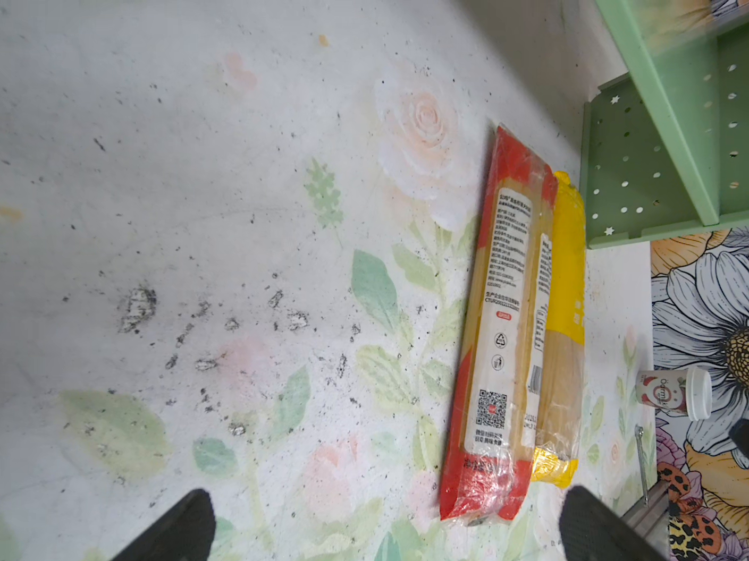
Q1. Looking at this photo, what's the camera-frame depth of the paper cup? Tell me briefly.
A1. About 50.9 centimetres.

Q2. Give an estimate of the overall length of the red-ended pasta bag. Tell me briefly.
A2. About 27.5 centimetres.

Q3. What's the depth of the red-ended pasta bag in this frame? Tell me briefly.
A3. Close to 25.3 centimetres.

